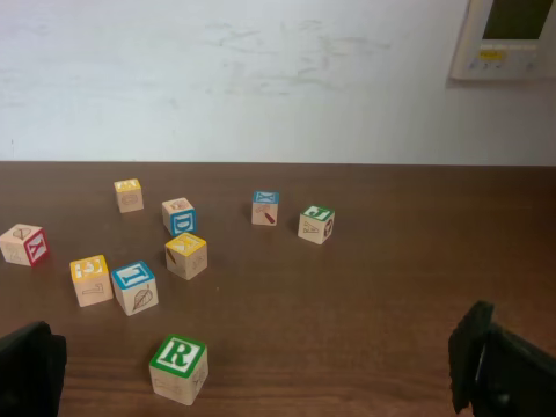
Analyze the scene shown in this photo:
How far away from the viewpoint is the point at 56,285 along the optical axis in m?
0.341

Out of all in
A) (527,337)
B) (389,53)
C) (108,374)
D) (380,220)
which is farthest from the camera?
(389,53)

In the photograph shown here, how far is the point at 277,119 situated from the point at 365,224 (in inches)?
8.86

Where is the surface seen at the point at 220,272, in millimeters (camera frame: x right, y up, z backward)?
(-59, -65, -378)

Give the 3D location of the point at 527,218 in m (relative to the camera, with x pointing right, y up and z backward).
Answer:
(0.322, -0.013, -0.522)

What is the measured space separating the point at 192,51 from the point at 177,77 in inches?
1.70

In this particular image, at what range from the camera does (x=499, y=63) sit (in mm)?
585

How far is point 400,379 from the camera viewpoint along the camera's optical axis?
0.952 feet

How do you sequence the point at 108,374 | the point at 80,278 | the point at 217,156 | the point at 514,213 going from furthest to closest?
the point at 217,156, the point at 514,213, the point at 80,278, the point at 108,374

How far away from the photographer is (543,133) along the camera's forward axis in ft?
2.166

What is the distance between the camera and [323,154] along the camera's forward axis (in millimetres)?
636

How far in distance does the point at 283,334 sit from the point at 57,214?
328 mm

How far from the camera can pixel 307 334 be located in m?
0.319

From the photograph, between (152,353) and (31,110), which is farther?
(31,110)

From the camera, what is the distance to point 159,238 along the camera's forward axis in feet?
1.387

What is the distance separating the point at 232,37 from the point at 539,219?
47.7 cm

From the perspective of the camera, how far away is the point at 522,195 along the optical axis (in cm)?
58.5

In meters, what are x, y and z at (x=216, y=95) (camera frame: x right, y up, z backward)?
(-0.096, 0.172, -0.566)

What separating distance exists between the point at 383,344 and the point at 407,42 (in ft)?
1.440

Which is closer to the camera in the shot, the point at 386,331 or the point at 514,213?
the point at 386,331

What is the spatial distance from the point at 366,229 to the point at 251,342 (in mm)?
224

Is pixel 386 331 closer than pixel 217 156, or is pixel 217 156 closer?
pixel 386 331

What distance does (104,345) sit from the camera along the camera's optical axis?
0.288 meters
